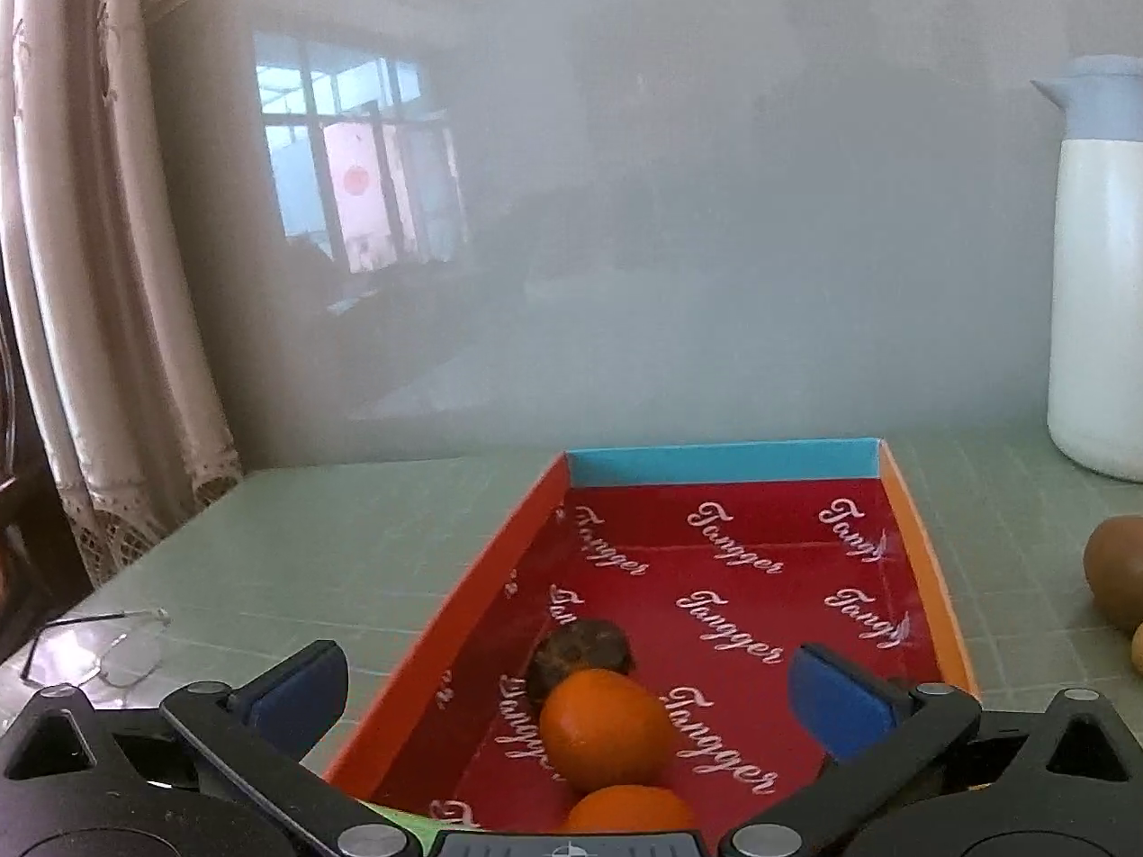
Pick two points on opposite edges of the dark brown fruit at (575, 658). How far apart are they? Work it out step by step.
Physical span ≈ 4.2 cm
Edge pixels: (525, 679), (627, 637)
Apparent span = √((627 − 525)² + (679 − 637)²) = 110 px
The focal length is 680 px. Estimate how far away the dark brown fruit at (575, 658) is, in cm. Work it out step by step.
Depth = focal length × physical span ÷ apparent span = 680 × 4.2 ÷ 110 = 26.0 cm
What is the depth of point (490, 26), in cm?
43.7
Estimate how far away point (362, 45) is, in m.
0.47
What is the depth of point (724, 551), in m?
0.34
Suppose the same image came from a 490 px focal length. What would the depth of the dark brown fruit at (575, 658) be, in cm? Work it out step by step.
Depth = focal length × physical span ÷ apparent span = 490 × 4.2 ÷ 110 = 18.7 cm
